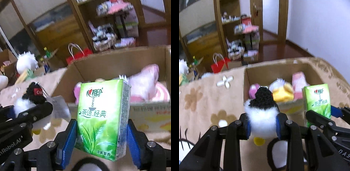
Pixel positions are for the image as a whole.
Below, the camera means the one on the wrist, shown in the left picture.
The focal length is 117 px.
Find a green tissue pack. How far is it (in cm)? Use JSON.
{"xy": [101, 117], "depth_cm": 10.0}
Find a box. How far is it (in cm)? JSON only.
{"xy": [120, 61], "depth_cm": 27.2}
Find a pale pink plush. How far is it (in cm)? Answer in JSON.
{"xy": [145, 85], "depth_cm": 19.8}
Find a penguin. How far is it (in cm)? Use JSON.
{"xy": [31, 100], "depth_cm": 14.2}
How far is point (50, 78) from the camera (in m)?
0.527
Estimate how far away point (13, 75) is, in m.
1.040
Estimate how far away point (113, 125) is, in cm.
9.5
